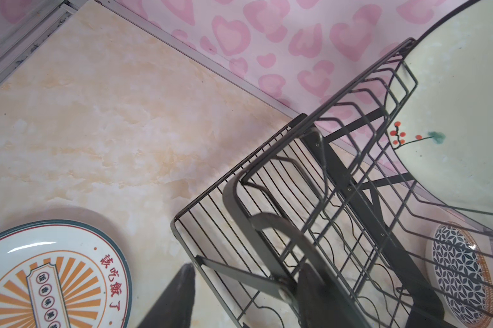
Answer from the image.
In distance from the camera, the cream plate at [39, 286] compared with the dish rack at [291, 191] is closer.
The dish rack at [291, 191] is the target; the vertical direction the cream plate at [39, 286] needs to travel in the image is up.
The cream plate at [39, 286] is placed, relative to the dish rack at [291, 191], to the left in this shot.
